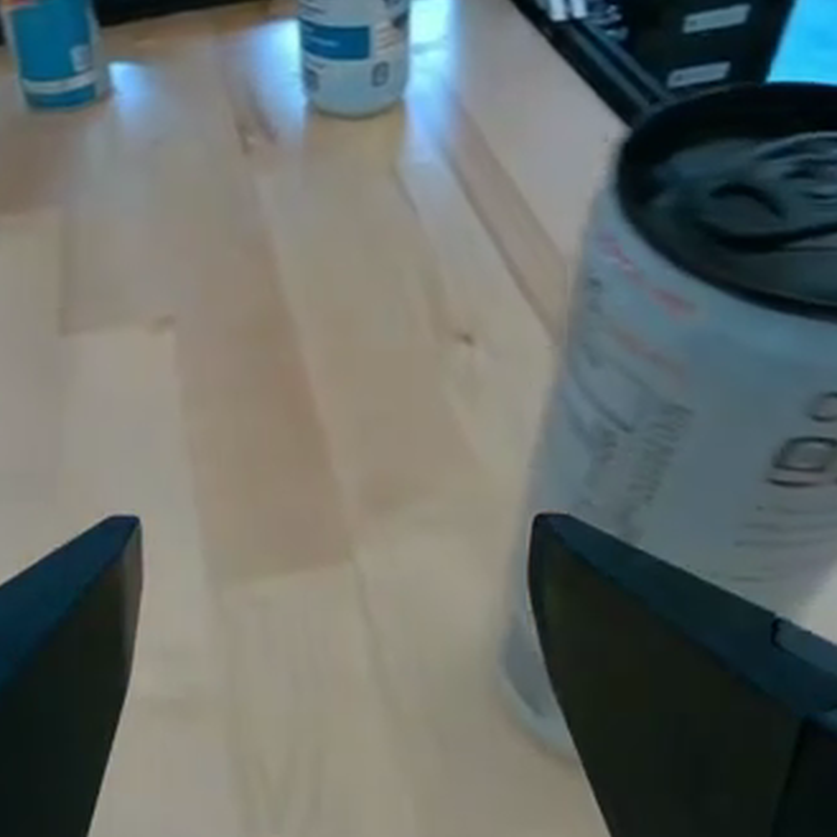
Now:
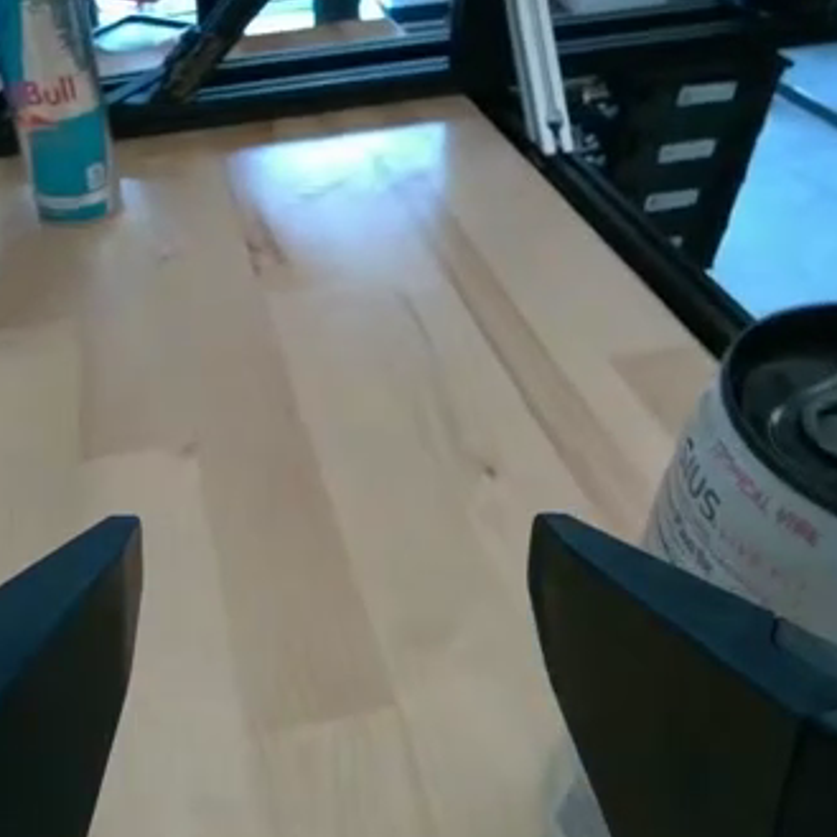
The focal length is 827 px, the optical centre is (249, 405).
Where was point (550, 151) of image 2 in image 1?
[559, 17]
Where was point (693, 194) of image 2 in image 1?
[722, 68]
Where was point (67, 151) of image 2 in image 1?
[49, 31]
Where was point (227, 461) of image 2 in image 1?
[204, 335]
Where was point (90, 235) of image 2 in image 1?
[78, 120]
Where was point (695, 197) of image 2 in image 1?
[725, 70]
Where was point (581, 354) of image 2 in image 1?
[573, 224]
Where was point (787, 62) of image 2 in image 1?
out of view
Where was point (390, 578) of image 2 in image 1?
[359, 443]
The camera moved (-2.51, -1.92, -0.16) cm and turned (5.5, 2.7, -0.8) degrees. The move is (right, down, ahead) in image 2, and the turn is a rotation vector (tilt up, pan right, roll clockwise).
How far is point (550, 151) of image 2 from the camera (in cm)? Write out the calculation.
In image 1: (559, 17)
Lens distortion: small
With the camera's turn undone = (559, 17) rotated by (-5.5, -2.7, 0.8) degrees = (509, 119)
Disparity in x = 509 − 550 = -41 px
Pixels from centre = 509 − 249 = 260 px
Depth = (focal length × move right − pixels from centre × move ahead) ÷ disparity = (827 × (-2.51) − 260 × (-0.16)) ÷ (-41) = (-2075.77 − (-41.6)) ÷ (-41) = -2034.17 ÷ (-41) = 49.6 cm
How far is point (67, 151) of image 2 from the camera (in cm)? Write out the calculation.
In image 1: (49, 31)
Lens distortion: small
With the camera's turn undone = (49, 31) rotated by (-5.5, -2.7, 0.8) degrees = (20, 116)
Disparity in x = 20 − 67 = -47 px
Pixels from centre = 20 − 249 = -229 px
Depth = (focal length × move right − pixels from centre × move ahead) ÷ disparity = (827 × (-2.51) − (-229) × (-0.16)) ÷ (-47) = (-2075.77 − 36.64) ÷ (-47) = -2112.41 ÷ (-47) = 44.9 cm
